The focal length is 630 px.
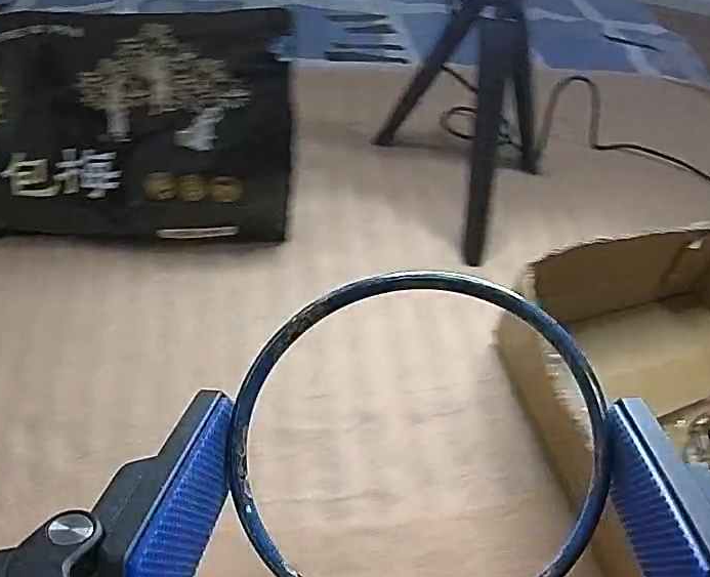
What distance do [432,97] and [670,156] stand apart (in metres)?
0.220

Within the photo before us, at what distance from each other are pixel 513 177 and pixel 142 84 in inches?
11.00

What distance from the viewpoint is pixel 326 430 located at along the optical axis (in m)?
0.313

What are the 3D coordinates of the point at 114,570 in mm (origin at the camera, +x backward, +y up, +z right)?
(-70, -36, -31)

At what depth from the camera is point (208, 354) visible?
1.109ft

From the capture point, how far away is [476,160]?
1.250 feet

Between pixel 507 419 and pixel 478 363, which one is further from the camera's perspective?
pixel 478 363

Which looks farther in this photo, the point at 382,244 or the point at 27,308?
the point at 382,244

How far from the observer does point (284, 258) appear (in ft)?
1.275

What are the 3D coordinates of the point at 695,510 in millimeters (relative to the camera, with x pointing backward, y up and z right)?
(-74, -31, 45)

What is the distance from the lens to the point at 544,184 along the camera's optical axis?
46.3cm

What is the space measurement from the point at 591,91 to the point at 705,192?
0.523ft

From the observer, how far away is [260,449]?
303 millimetres

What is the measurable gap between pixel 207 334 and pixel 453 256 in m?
0.164

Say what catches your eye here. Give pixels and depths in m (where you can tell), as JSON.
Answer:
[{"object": "black tripod", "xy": [495, 87], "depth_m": 0.357}, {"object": "black snack bag", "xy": [114, 128], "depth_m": 0.338}, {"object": "dark blue bangle", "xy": [308, 313]}]

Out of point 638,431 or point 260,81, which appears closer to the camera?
point 638,431

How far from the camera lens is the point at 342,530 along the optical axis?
0.915ft

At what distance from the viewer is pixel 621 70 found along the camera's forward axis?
62.4 cm
